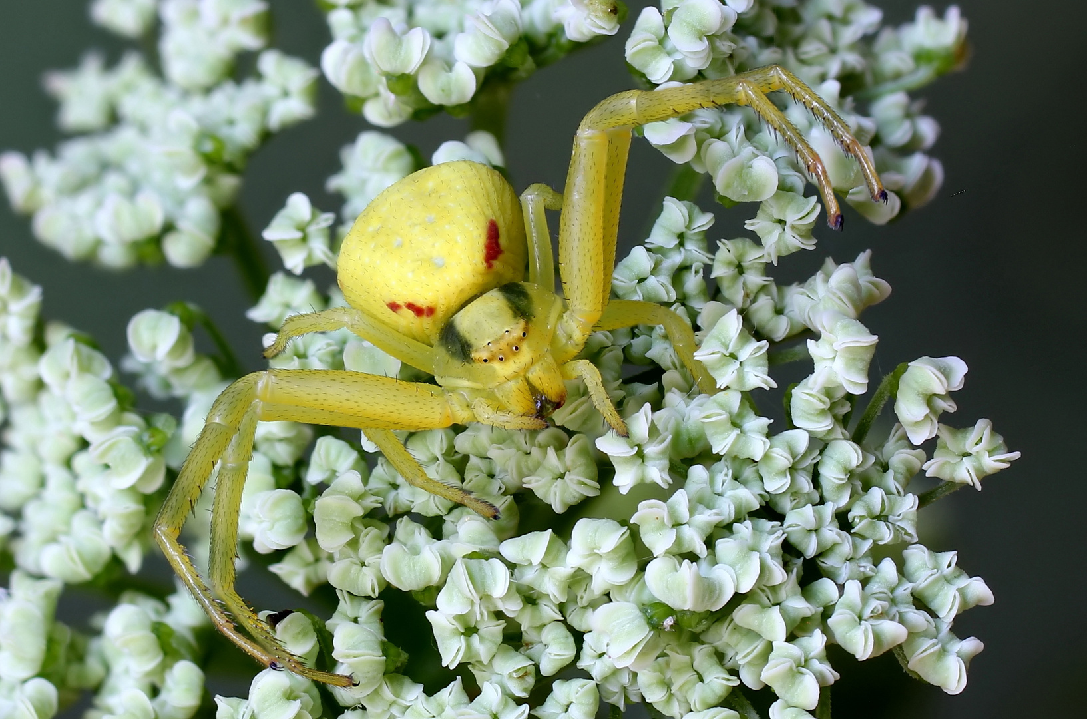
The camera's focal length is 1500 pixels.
d(point <679, 409>, point <1066, 526>) (cm): 1
point <603, 317> distance from viewpoint (cm): 4
point <1066, 526> z distance from camera (cm): 4
camera-to-yellow crab spider distance (cm): 4
